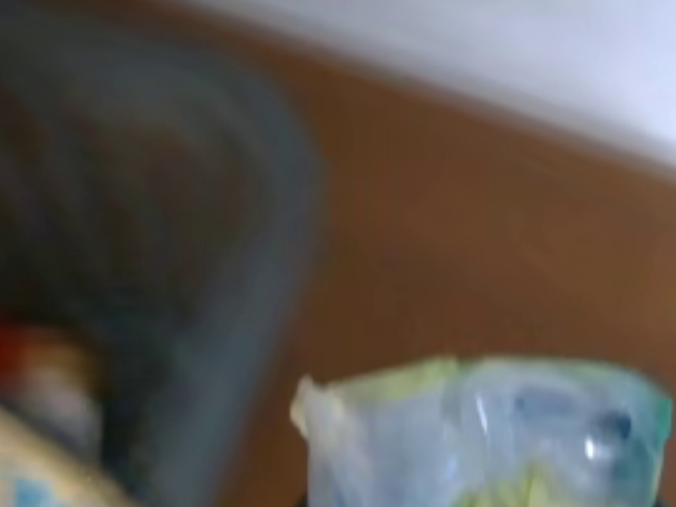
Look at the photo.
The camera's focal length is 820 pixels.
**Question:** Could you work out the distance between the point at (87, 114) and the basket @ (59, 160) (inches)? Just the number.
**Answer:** 1.9

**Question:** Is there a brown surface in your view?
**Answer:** Yes, a brown surface is visible.

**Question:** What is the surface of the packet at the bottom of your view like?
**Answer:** It looks shiny and crinkled, with pale, green and teal areas.

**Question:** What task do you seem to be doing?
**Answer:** I seem to be moving a plastic packet to or from a grey container.

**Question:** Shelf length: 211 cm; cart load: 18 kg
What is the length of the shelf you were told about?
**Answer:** 211 cm

